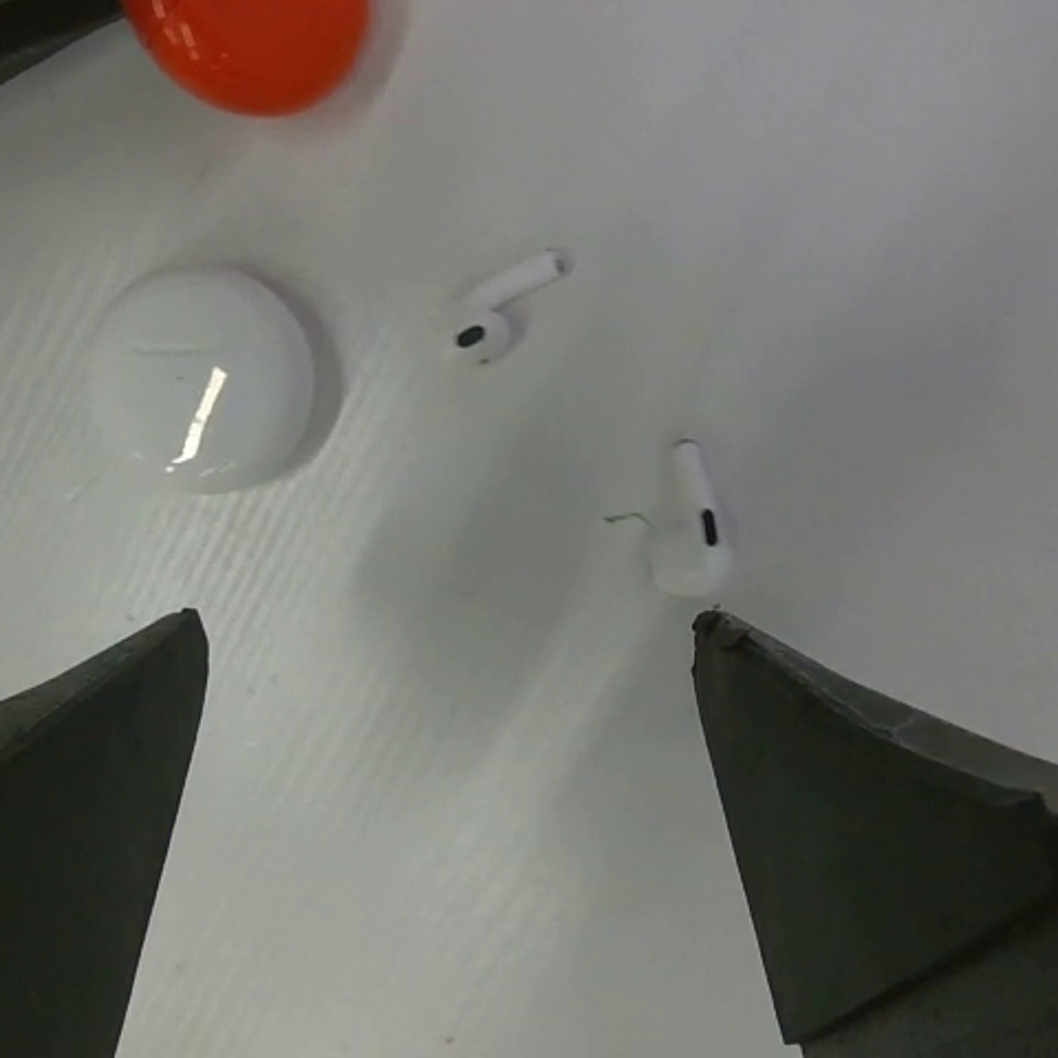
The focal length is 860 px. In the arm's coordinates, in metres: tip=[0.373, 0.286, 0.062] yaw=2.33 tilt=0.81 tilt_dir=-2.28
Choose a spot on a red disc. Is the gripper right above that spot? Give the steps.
Red disc: pixel (254, 56)
Where the gripper would land: (470, 587)
Offset right in the picture: about -0.039 m
Offset up in the picture: about 0.106 m
Picture right, in the arm's axes = (cos(yaw), sin(yaw)) = (cos(2.33), sin(2.33)) = (-0.688, 0.725)
Picture up, in the arm's axes = (-sin(yaw), cos(yaw)) = (-0.725, -0.688)
Move = offset right * picture right + offset up * picture up = -0.039 * (-0.688, 0.725) + 0.106 * (-0.725, -0.688) = (-0.050, -0.101) m
Target = tip + move = (0.373, 0.286) + (-0.050, -0.101) = (0.323, 0.185) m
Distance to move = sqrt((-0.050)^2 + (-0.101)^2) = 0.113 m
Lined up (within 0.02 m)? 0.113 >= 0.02, so no
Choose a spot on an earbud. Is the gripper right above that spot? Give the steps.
Earbud: pixel (481, 331)
Where the gripper would land: (470, 587)
Offset right in the picture: about 0.004 m
Offset up in the picture: about 0.055 m
Picture right, in the arm's axes = (cos(yaw), sin(yaw)) = (cos(2.33), sin(2.33)) = (-0.688, 0.725)
Picture up, in the arm's axes = (-sin(yaw), cos(yaw)) = (-0.725, -0.688)
Move = offset right * picture right + offset up * picture up = 0.004 * (-0.688, 0.725) + 0.055 * (-0.725, -0.688) = (-0.043, -0.035) m
Target = tip + move = (0.373, 0.286) + (-0.043, -0.035) = (0.330, 0.251) m
Distance to move = sqrt((-0.043)^2 + (-0.035)^2) = 0.055 m
Lined up (within 0.02 m)? 0.055 >= 0.02, so no
